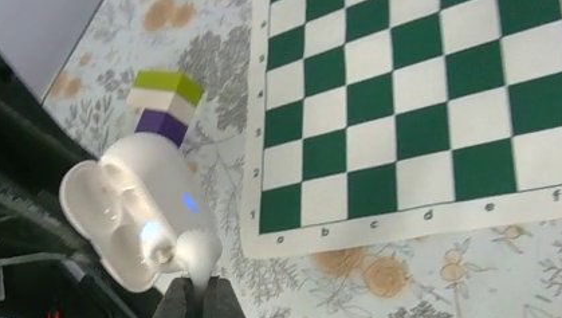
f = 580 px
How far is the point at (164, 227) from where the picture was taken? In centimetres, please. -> The depth is 21.5 cm.
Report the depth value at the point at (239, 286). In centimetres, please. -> 44.7 cm.
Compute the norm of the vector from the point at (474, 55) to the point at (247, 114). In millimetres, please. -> Best guess: 187 mm.
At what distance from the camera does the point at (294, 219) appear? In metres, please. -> It's about 0.446 m away.
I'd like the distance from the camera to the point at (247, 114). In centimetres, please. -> Roughly 51.5 cm from the viewpoint.
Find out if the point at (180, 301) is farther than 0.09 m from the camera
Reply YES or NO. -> YES
